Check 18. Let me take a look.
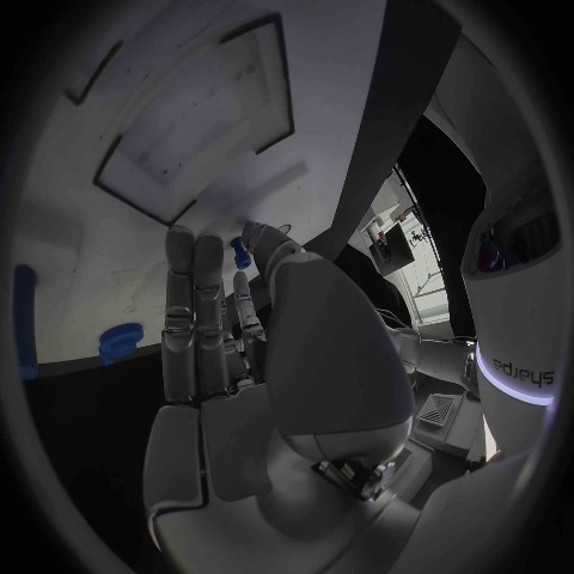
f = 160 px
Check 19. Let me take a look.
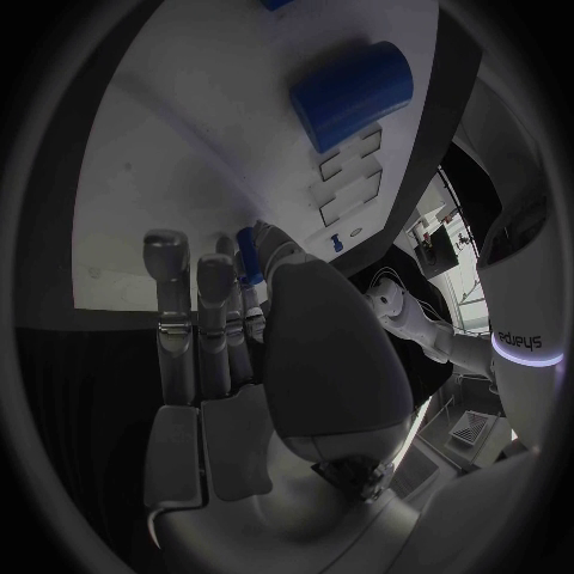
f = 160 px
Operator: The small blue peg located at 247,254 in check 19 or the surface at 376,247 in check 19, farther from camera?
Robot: Farther: the surface at 376,247 in check 19
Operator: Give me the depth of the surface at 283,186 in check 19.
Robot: The camera is 12 cm from the surface at 283,186 in check 19.
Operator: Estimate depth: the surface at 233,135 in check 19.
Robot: The camera is 7 cm from the surface at 233,135 in check 19.
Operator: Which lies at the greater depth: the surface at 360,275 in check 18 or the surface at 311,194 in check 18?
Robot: The surface at 360,275 in check 18 is the more distant one.
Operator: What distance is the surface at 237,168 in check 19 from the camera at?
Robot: I'd say 9 cm.
